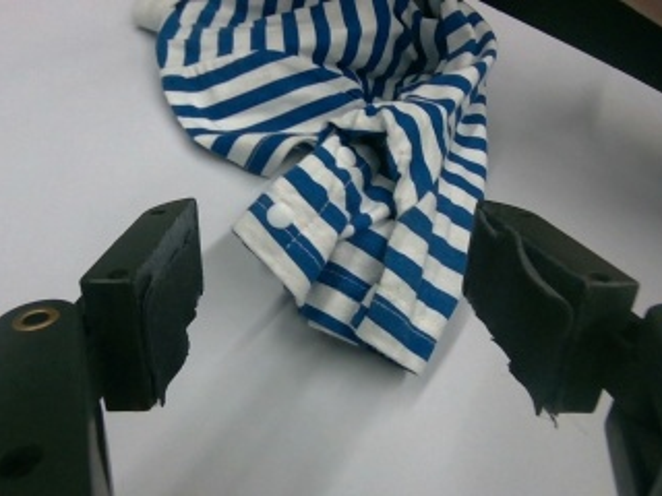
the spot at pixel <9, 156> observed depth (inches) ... 7.5
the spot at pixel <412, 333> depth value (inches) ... 7.1
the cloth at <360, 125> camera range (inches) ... 7.9
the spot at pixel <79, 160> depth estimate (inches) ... 7.9
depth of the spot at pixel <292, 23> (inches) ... 10.4
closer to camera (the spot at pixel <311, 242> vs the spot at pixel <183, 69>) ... spot at pixel <311, 242>
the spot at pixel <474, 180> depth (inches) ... 9.6
